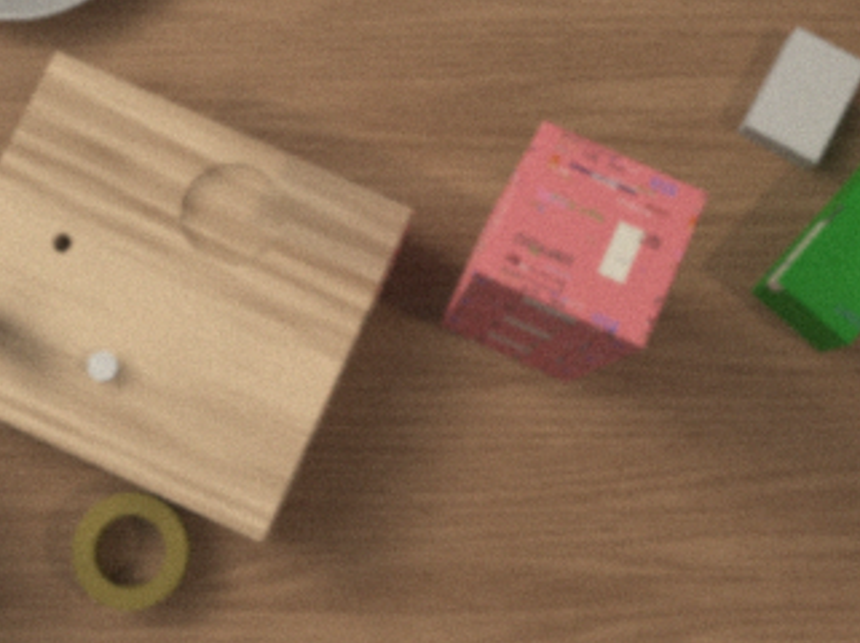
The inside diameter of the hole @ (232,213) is 4.5 centimeters.
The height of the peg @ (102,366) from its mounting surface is 0.6 centimeters.
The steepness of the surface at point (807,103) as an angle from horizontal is 0 deg.
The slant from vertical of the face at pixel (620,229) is 90 deg.
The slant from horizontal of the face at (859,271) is 0 deg.
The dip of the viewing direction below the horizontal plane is 82 deg.
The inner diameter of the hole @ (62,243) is 0.9 centimeters.
